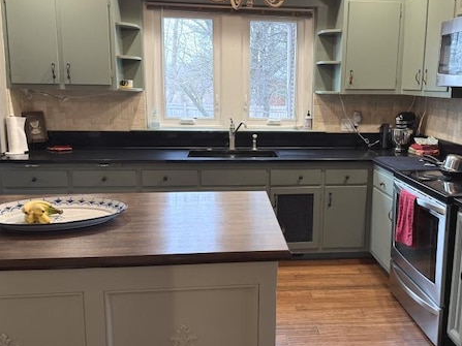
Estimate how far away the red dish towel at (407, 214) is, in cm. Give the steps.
Endpoints: (407, 190), (404, 244)
Physical size ≈ 34.9 cm
Size in the image = √((407 - 404)² + (244 - 190)²) = 54 px
Focal length ≈ 450 px
Distance from the camera = focal length × physical size / size in the image = 450 × 34.9 / 54 = 290.8 cm
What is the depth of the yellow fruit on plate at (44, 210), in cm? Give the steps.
Endpoints: (22, 211), (62, 211)
Physical size ≈ 15.8 cm
Size in the image = 62 - 22 = 40 px
Distance from the camera = focal length × physical size / size in the image = 450 × 15.8 / 40 = 177.8 cm
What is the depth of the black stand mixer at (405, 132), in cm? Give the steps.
Endpoints: (409, 111), (396, 152)
Physical size ≈ 40.0 cm
Size in the image = √((409 - 396)² + (152 - 111)²) = 43 px
Distance from the camera = focal length × physical size / size in the image = 450 × 40.0 / 43 = 418.6 cm
